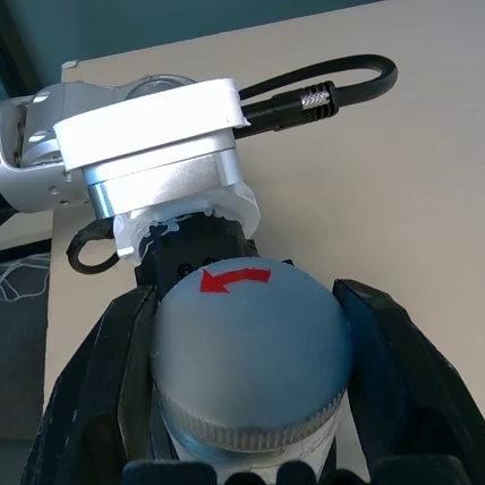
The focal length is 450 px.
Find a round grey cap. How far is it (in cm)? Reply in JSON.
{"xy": [252, 346], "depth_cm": 10.2}
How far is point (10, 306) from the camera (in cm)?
113.8
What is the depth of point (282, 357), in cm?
10.0
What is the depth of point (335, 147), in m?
0.424
